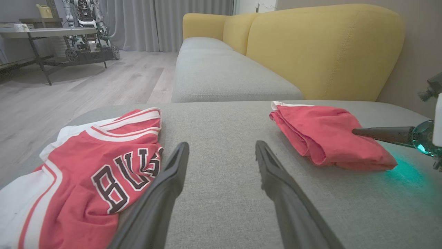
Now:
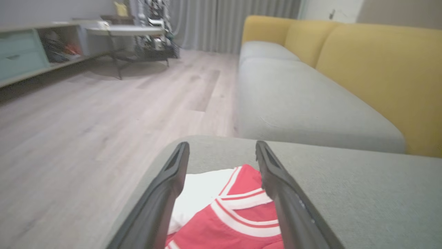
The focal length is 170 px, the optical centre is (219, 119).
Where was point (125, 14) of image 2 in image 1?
[50, 16]
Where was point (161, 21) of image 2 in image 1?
[93, 22]
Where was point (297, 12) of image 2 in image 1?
[232, 10]
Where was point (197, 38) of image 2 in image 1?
[139, 39]
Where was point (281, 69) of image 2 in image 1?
[209, 55]
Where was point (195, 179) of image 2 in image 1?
[87, 125]
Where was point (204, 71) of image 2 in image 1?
[146, 69]
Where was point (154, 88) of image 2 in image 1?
[90, 89]
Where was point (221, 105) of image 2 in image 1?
[162, 97]
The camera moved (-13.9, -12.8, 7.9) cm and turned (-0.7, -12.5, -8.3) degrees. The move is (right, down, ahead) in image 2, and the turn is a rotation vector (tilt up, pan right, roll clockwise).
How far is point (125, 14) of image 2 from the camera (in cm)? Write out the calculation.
In image 1: (50, 16)
Lens distortion: too large to triangulate
Estimated depth ≈ 229.1 cm
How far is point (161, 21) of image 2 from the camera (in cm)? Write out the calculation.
In image 1: (93, 22)
Lens distortion: small
Without the rotation = (93, 22) rotated by (0.7, 12.5, 8.3) degrees = (155, 18)
Disparity in x = 155 - 161 = -6 px, too small to triangulate
Estimated depth ≈ 228.5 cm
